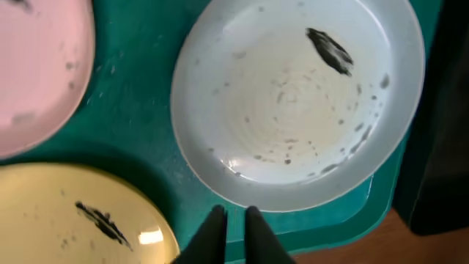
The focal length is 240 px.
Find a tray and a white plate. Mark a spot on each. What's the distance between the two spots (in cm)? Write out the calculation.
Tray: at (116, 138), depth ≈ 17.9 cm
White plate: at (290, 127), depth ≈ 19.8 cm
Difference across the image ≈ 13.6 cm
Depth difference = 19.8 - 17.9 = 1.9 cm
Total distance = sqrt(difference across the image^2 + depth difference^2) = sqrt(13.6^2 + 1.9^2) = 13.7 cm
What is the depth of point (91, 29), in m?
0.140
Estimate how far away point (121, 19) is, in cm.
15.0
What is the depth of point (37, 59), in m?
0.147
